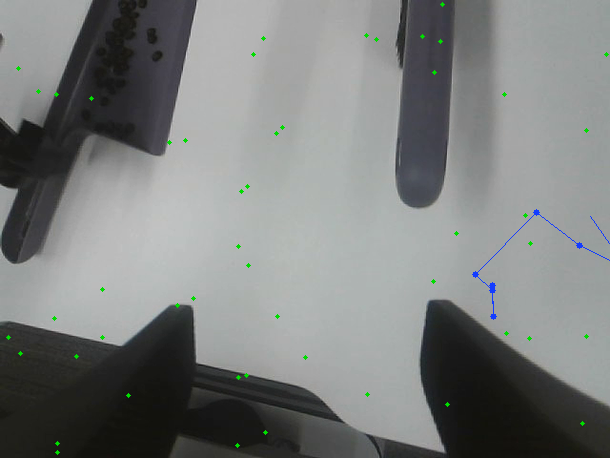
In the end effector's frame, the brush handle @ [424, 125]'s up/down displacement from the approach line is 23 millimetres up.
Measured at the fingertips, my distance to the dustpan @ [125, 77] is 419 millimetres.
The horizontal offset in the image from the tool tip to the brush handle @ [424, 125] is 70 millimetres to the right.
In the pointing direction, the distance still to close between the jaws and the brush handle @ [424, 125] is 163 millimetres.
